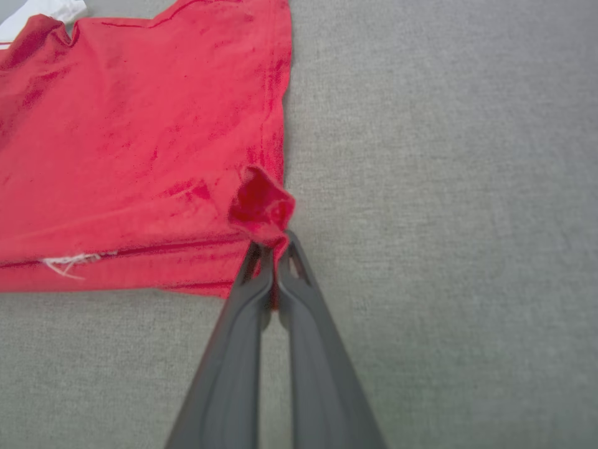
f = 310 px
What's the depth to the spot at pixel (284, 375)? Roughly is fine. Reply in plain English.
Its depth is about 138 millimetres.
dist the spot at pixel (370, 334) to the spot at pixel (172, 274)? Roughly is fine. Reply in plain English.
~102 millimetres
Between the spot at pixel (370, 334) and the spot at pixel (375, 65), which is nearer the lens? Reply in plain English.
The spot at pixel (370, 334).
